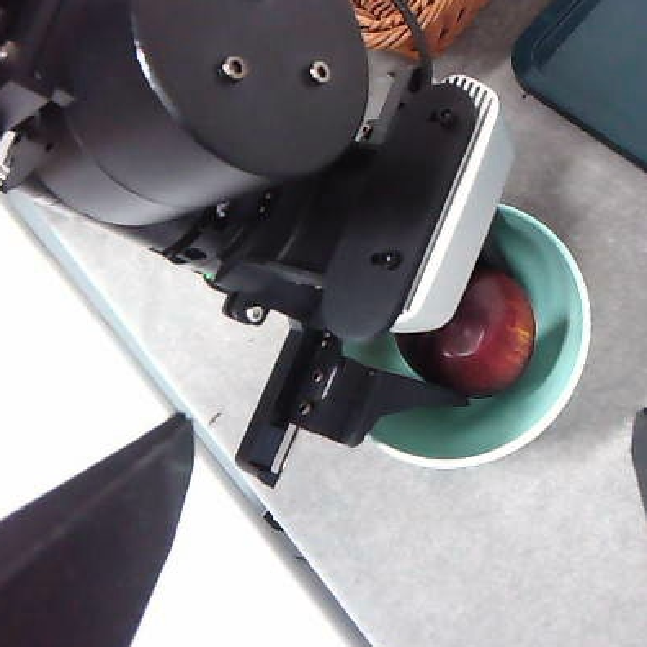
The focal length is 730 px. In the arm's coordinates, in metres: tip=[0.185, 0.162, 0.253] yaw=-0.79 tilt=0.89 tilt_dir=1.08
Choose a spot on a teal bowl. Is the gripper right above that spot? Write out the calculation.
Teal bowl: pixel (441, 438)
Where the gripper would land: (594, 553)
Gap right in the image: about -0.050 m
Gap up in the image: about 0.040 m
Image right, in the arm's axes = (cos(yaw), sin(yaw)) = (cos(-0.79), sin(-0.79)) = (0.704, -0.710)
Image up, in the arm's axes = (-sin(yaw), cos(yaw)) = (0.710, 0.704)
Move = gap right * image right + gap up * image up = -0.050 * (0.704, -0.710) + 0.040 * (0.710, 0.704) = (-0.007, 0.064) m
Target = tip + move = (0.185, 0.162) + (-0.007, 0.064) = (0.178, 0.226) m
Length of the move = sqrt((-0.007)^2 + 0.064^2) = 0.064 m
Lined up (within 0.02 m)? 0.064 >= 0.02, so no
